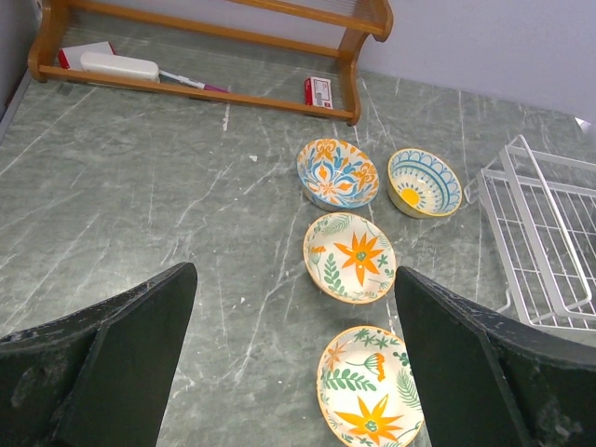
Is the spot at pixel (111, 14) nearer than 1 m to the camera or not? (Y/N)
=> Y.
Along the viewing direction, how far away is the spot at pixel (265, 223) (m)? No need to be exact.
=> 0.50 m.
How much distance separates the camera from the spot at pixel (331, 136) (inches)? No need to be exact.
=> About 24 in from the camera.
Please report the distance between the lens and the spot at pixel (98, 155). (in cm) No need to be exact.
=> About 48 cm.
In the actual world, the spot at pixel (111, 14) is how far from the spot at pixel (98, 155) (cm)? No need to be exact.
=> Approximately 30 cm.
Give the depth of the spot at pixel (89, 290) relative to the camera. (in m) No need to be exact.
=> Approximately 0.40 m.
